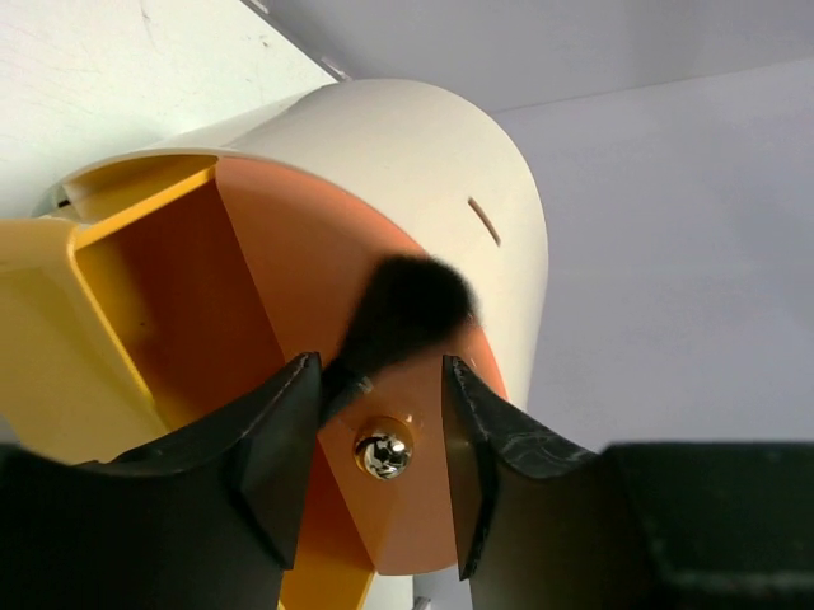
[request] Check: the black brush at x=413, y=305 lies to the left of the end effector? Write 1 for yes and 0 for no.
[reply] 0
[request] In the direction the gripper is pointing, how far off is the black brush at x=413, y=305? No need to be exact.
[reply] About 2 cm along the axis.
